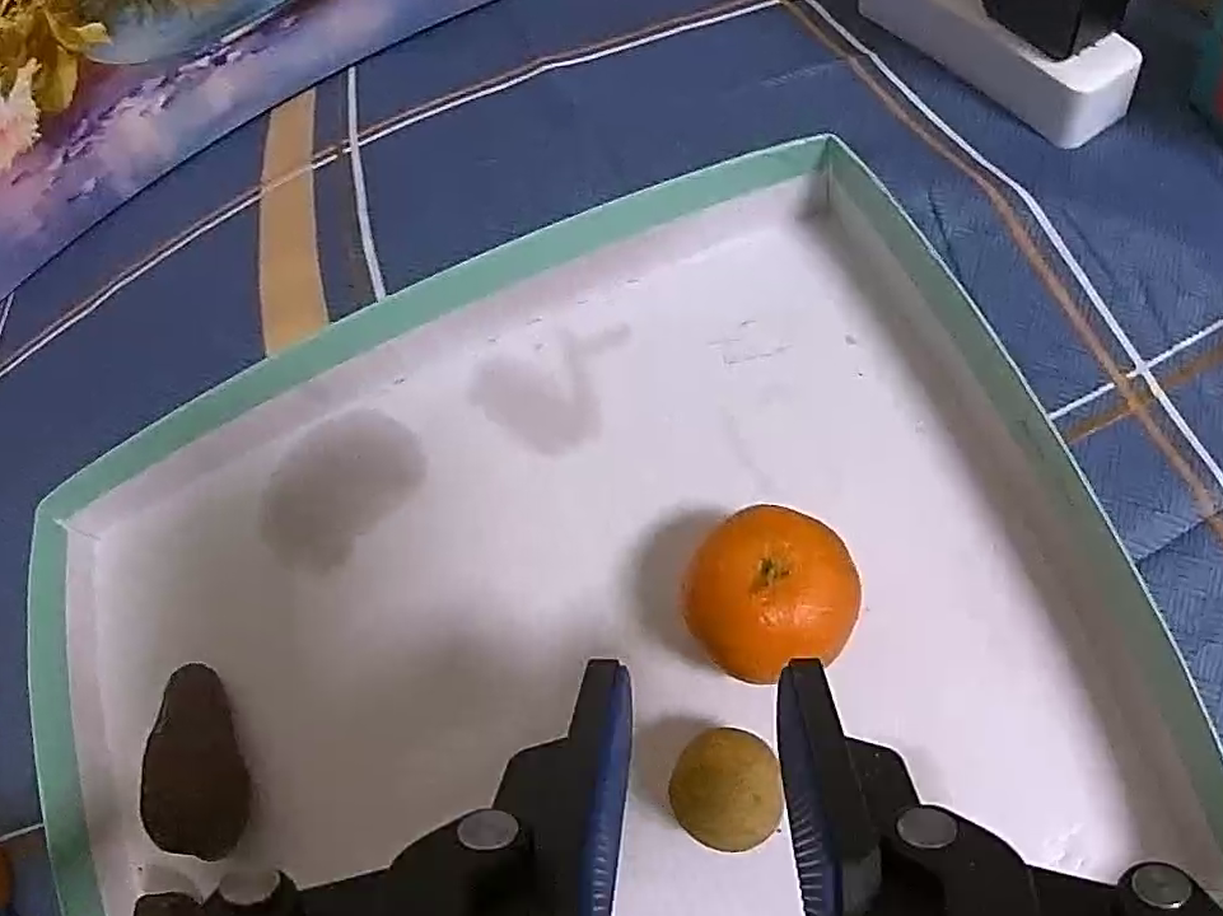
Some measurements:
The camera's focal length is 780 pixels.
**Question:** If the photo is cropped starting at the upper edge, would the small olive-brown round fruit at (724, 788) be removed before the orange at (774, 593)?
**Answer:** no

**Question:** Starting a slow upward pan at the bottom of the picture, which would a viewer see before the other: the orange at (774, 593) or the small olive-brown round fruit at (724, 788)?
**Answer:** the small olive-brown round fruit

